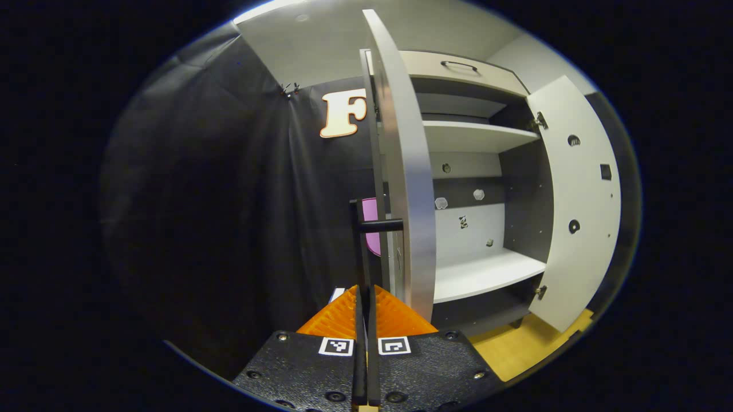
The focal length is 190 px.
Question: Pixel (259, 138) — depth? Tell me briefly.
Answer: From where the picture was taken, pixel (259, 138) is about 55.1 centimetres away.

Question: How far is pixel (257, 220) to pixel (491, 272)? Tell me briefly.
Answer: From pixel (257, 220) to pixel (491, 272) it is 75.5 centimetres.

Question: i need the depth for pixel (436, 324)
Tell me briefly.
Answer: The distance from the camera to pixel (436, 324) is 44.5 centimetres.

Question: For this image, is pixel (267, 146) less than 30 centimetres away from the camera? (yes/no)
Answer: no

